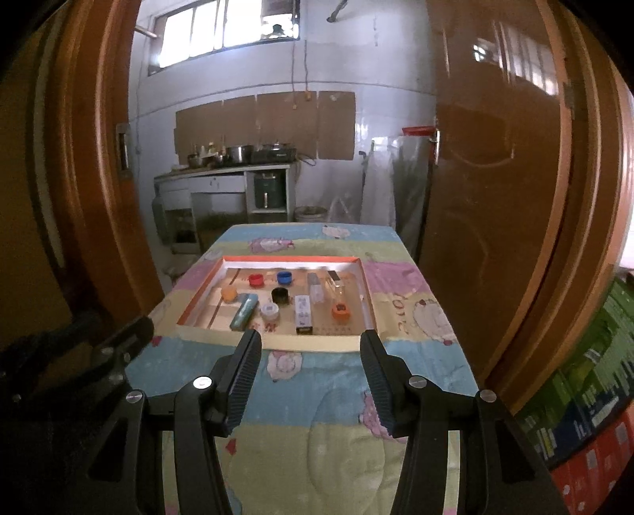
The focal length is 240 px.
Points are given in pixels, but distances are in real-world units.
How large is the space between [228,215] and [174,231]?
1.793 feet

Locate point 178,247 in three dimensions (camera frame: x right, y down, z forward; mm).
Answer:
(-1265, -218, 2047)

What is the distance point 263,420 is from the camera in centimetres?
23.5

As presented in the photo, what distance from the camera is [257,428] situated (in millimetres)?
224

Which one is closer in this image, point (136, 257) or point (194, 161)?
point (136, 257)

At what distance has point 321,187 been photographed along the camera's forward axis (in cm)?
214.7

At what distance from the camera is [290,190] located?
1796 millimetres

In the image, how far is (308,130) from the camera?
1920mm

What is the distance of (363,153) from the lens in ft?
6.49

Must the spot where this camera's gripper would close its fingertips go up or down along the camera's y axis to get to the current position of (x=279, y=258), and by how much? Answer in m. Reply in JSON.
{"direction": "up", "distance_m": 0.063}

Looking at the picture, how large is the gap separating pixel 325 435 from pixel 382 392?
19.0cm

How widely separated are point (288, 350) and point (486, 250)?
0.64 meters

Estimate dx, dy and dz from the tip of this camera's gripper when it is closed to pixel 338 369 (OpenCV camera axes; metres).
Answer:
(0.032, 0.091, 0.170)

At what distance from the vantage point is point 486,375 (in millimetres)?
548

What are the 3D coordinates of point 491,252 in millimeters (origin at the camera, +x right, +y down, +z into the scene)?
(515, -54, 566)

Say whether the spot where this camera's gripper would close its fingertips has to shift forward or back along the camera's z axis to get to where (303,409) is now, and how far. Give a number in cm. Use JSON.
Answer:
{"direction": "forward", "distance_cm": 11.9}

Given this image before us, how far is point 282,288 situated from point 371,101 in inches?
83.05

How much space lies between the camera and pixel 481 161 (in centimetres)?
58.2

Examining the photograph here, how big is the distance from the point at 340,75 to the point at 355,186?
1.08m

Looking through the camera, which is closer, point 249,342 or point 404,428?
point 404,428

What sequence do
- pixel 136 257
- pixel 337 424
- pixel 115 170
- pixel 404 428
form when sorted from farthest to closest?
pixel 136 257
pixel 115 170
pixel 337 424
pixel 404 428

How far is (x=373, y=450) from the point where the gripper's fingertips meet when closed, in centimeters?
17.7

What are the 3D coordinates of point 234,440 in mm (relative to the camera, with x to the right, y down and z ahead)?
(-85, 183, 208)

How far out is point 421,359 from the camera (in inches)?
11.99

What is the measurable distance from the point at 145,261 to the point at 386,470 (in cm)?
48.8

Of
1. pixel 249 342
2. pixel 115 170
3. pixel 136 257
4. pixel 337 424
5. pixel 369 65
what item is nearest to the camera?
pixel 249 342

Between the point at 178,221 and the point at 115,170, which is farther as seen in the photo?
the point at 178,221
